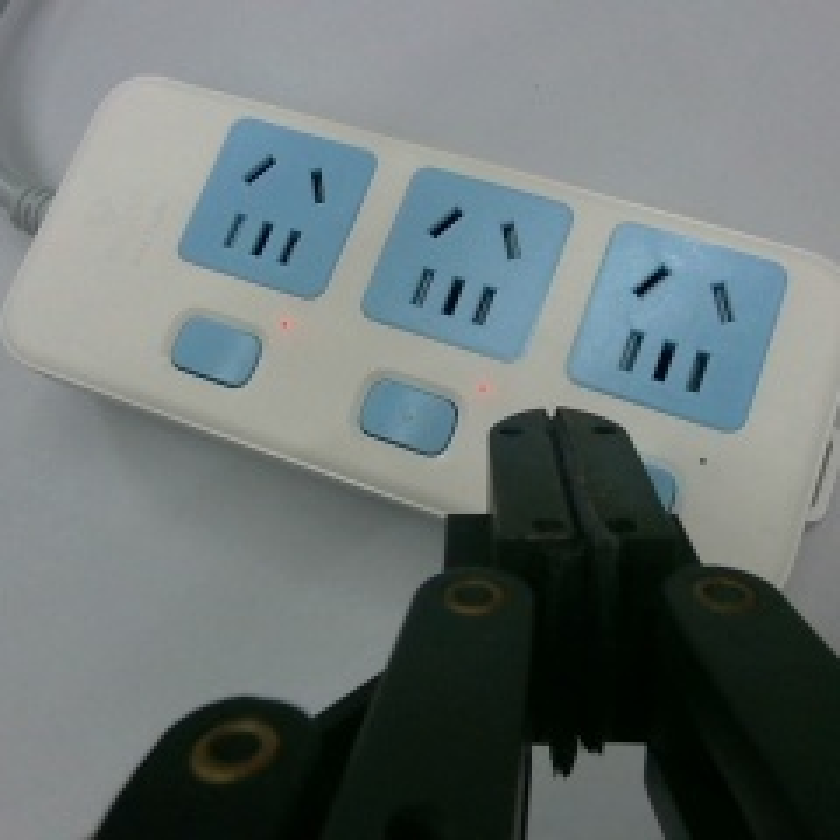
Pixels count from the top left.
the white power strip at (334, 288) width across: 6.9 centimetres
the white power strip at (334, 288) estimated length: 16.7 centimetres
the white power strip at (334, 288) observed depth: 15.2 centimetres
